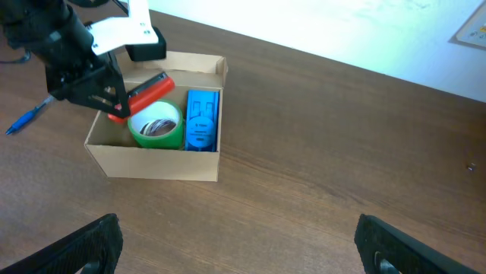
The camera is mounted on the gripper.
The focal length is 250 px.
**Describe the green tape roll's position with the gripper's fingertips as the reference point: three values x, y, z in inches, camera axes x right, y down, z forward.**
(-6.3, -2.4, 14.2)

